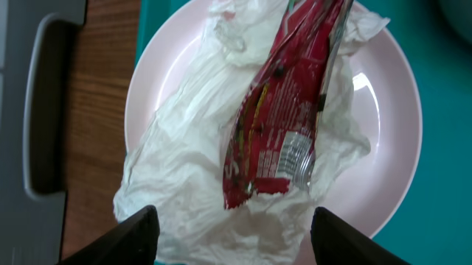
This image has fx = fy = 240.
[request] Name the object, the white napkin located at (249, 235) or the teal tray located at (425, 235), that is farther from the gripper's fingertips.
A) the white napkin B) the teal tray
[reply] B
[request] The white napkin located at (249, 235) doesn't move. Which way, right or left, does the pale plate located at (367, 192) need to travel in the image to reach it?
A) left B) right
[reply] A
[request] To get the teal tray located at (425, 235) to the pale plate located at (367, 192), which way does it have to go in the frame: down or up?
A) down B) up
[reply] B
